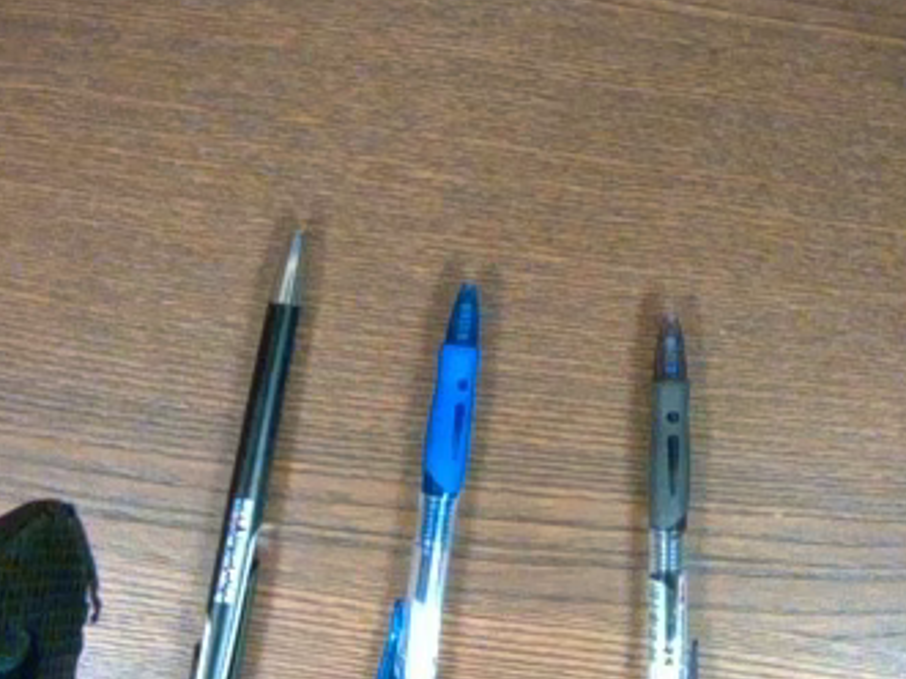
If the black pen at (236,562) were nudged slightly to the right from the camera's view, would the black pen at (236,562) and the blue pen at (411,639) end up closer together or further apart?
closer together

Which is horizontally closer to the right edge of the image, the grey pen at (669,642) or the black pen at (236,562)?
the grey pen

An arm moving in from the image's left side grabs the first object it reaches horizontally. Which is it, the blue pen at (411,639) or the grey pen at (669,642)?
the blue pen

